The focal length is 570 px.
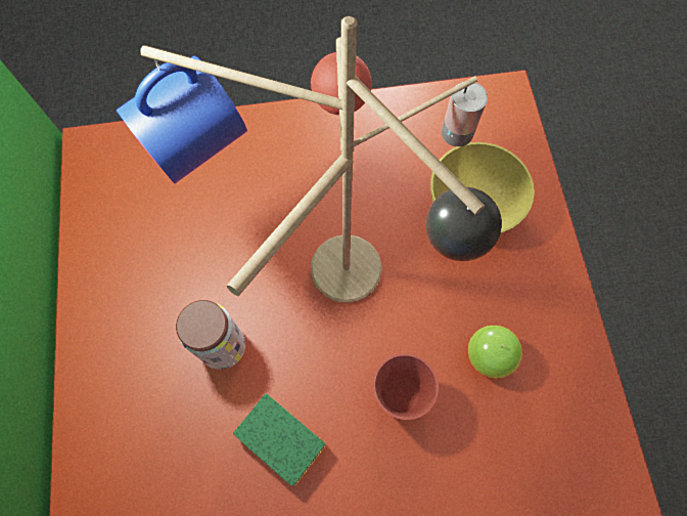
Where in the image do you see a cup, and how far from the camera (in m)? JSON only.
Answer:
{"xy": [405, 386], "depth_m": 0.804}

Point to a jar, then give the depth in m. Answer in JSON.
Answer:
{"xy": [211, 334], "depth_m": 0.697}

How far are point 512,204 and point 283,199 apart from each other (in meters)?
0.355

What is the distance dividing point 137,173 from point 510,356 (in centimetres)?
63.8

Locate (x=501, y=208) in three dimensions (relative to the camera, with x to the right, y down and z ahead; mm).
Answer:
(244, -77, 894)

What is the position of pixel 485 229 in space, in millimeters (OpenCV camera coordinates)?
(101, -20, 412)

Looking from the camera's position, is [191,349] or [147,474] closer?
[191,349]

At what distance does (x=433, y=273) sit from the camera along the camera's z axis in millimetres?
865

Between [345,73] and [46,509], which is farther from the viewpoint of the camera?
[46,509]

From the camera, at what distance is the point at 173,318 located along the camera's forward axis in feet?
2.760

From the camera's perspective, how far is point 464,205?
413 millimetres

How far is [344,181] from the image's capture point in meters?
0.593

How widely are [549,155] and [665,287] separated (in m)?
1.136

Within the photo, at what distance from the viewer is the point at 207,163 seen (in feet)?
3.055

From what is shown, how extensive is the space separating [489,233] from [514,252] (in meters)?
0.488

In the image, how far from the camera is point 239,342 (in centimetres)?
77.8

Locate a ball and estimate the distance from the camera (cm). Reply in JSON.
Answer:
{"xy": [462, 226], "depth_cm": 41.0}

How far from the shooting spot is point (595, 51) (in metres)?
2.127

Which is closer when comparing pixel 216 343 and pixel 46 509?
pixel 216 343

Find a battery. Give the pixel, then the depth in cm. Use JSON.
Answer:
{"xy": [463, 115], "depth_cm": 52.6}

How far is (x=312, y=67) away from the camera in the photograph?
2107mm
